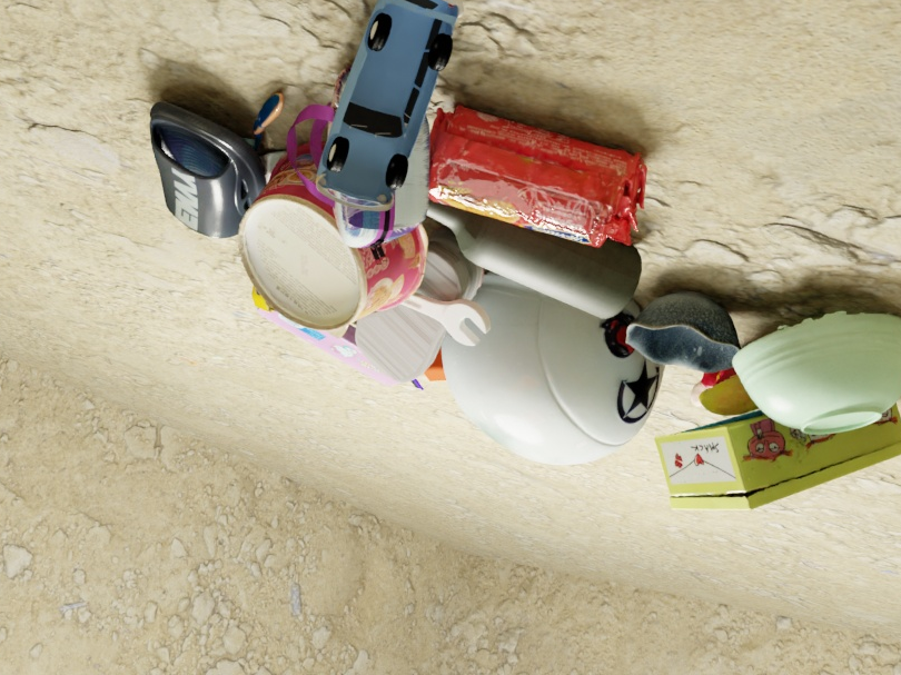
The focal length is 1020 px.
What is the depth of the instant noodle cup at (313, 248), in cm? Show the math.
Edges: (245, 213), (407, 298)
Actual size parallel to the image plane ≈ 16.7 cm
Apparent size = sqrt((407 - 245)^2 + (298 - 213)^2) = 183 px
Depth = focal length * actual size / apparent size = 1020 * 16.7 / 183 = 93.1 cm
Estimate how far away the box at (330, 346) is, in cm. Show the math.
Edges: (264, 307), (398, 383)
Actual size parallel to the image plane ≈ 20.2 cm
Apparent size = sqrt((398 - 264)^2 + (383 - 307)^2) = 154 px
Depth = focal length * actual size / apparent size = 1020 * 20.2 / 154 = 133.8 cm
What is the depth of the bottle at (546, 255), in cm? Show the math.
Edges: (427, 214), (641, 260)
Actual size parallel to the image plane ≈ 19.2 cm
Apparent size = sqrt((641 - 427)^2 + (260 - 214)^2) = 219 px
Depth = focal length * actual size / apparent size = 1020 * 19.2 / 219 = 89.4 cm
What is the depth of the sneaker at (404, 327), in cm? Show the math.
Edges: (466, 258), (374, 368)
Actual size parallel to the image plane ≈ 14.6 cm
Apparent size = sqrt((466 - 374)^2 + (368 - 258)^2) = 143 px
Depth = focal length * actual size / apparent size = 1020 * 14.6 / 143 = 104.1 cm
